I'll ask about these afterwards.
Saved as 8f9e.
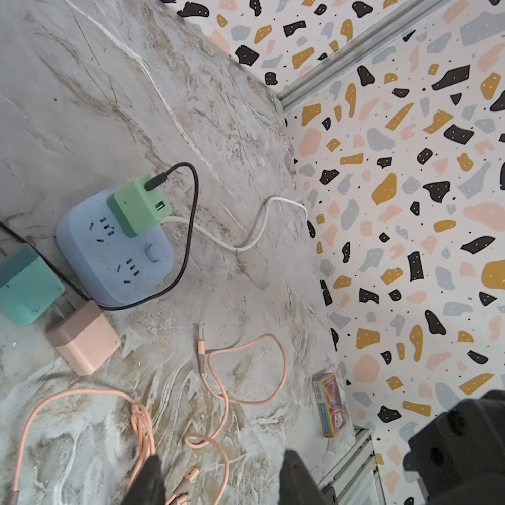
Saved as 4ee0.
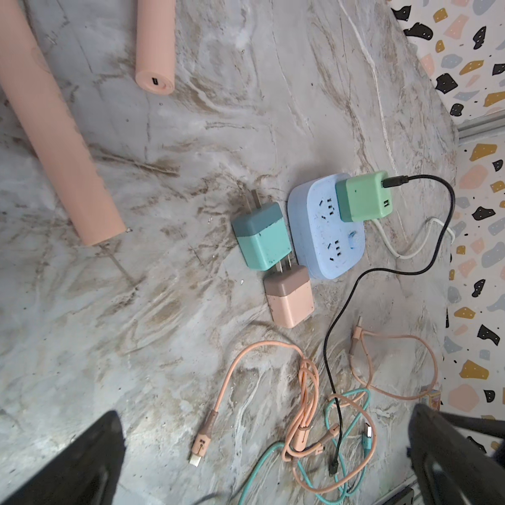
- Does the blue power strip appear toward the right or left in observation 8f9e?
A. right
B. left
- B.
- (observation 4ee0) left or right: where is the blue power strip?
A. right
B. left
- A.
